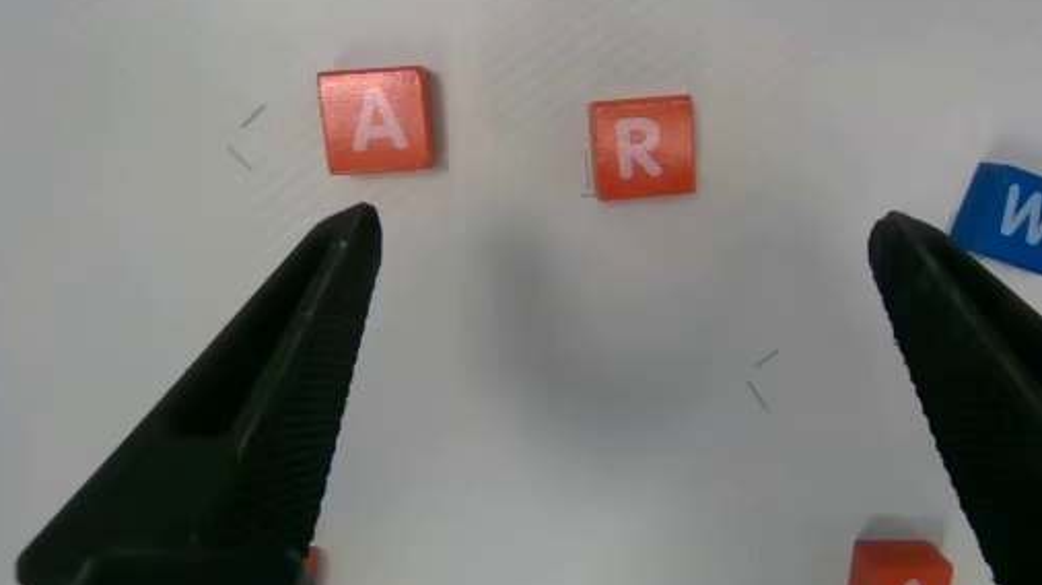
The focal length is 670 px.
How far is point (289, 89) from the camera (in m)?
0.201
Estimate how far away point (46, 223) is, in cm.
20.4
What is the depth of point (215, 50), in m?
0.198
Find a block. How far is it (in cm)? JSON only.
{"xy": [1018, 215], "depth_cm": 20.9}
